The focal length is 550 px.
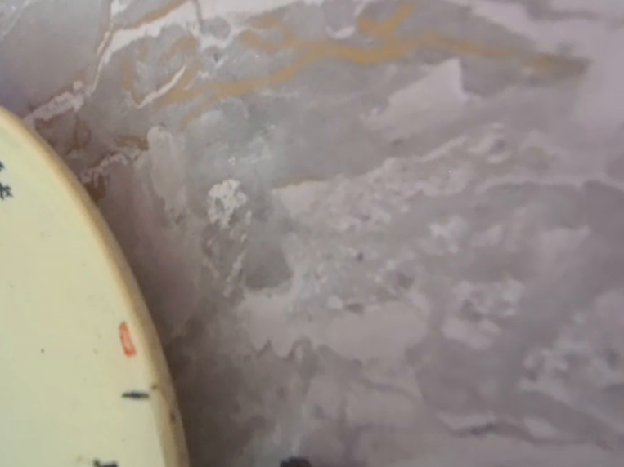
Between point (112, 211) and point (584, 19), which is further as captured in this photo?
point (112, 211)

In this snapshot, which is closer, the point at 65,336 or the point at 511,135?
the point at 511,135

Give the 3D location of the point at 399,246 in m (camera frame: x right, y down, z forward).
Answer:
(0.012, 0.001, 0.088)

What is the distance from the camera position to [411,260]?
8.7 cm

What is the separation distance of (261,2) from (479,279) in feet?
0.174

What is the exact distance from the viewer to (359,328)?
0.093m

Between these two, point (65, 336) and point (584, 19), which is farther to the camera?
point (65, 336)

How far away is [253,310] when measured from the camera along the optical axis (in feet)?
0.334

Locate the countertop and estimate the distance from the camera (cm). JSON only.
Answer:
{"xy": [514, 127], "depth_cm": 7.8}

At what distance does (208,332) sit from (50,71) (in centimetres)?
6.9

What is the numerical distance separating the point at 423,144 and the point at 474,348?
0.091 feet

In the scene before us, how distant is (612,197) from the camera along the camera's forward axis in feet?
0.246

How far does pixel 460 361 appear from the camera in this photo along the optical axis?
0.086m

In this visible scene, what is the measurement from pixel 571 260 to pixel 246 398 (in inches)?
2.29

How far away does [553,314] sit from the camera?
0.080 m

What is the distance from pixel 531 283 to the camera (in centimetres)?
8.1

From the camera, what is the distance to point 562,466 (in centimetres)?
8.3

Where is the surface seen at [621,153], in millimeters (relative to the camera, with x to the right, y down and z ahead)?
(35, -9, 74)
